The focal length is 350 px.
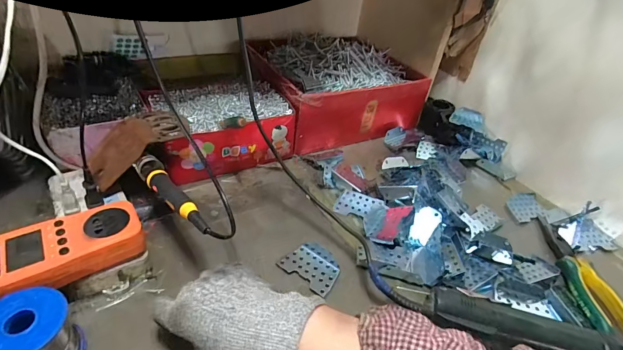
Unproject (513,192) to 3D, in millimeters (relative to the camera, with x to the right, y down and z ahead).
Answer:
(348, 30, 599)

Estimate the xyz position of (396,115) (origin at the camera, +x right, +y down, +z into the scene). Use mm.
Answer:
(171, -119, 699)

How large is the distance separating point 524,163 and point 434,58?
10.02 inches

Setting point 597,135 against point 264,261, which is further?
point 597,135

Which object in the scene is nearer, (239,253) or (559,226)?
(239,253)

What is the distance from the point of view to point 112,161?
0.440 m

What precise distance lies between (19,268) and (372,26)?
740mm

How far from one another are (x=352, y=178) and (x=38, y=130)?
0.425 m

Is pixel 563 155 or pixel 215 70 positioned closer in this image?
pixel 563 155

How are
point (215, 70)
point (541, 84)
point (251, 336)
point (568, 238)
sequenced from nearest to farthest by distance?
1. point (251, 336)
2. point (568, 238)
3. point (541, 84)
4. point (215, 70)

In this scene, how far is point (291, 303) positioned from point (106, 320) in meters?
0.210

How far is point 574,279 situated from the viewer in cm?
44.2

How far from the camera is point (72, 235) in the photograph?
34.0 cm

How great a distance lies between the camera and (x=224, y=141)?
50.4 cm

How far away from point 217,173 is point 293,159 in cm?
13.0

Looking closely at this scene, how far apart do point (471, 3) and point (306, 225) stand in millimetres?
467

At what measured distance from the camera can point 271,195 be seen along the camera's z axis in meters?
0.517

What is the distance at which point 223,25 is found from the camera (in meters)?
0.670

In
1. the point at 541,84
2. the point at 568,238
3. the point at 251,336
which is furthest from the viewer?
the point at 541,84

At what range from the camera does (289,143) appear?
0.578 metres

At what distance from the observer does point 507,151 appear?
0.644 metres

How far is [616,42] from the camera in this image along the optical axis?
0.482m

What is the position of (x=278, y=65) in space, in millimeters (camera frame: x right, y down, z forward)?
(-60, -200, 633)
